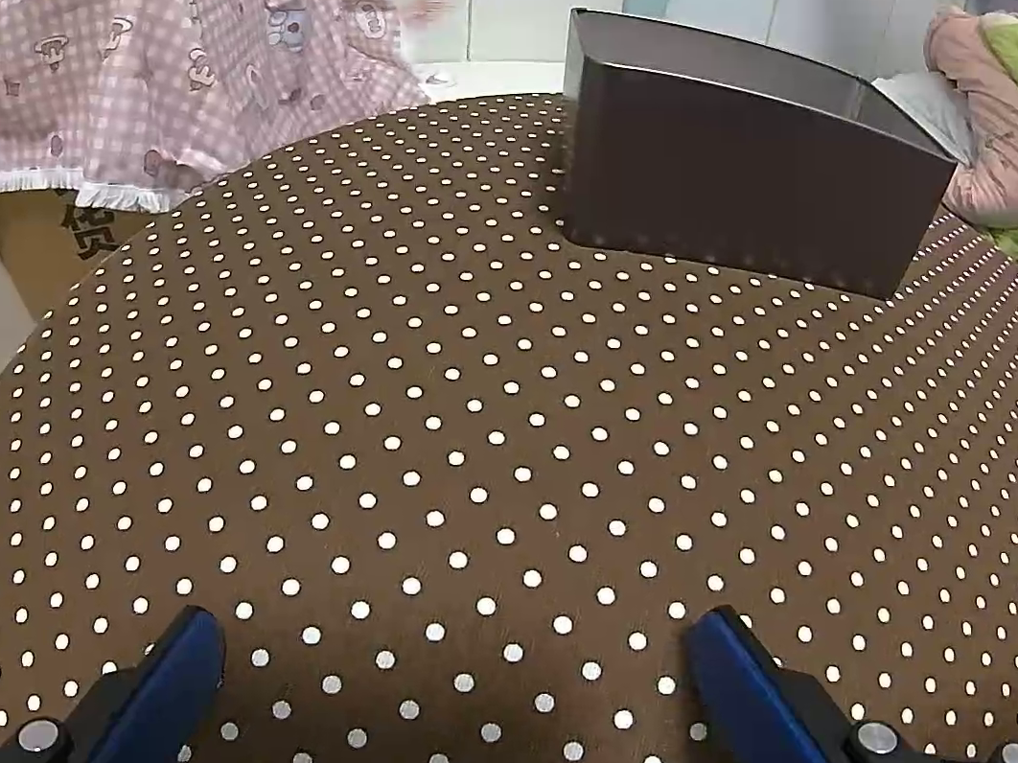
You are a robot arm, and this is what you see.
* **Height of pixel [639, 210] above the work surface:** 1.6cm
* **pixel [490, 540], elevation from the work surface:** 0.0cm
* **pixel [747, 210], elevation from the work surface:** 2.3cm
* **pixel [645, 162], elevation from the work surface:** 3.4cm
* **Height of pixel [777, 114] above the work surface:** 6.2cm
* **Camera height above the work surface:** 11.6cm
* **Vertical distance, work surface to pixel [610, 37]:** 5.6cm
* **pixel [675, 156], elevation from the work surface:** 3.8cm
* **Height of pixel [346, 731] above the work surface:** 0.0cm
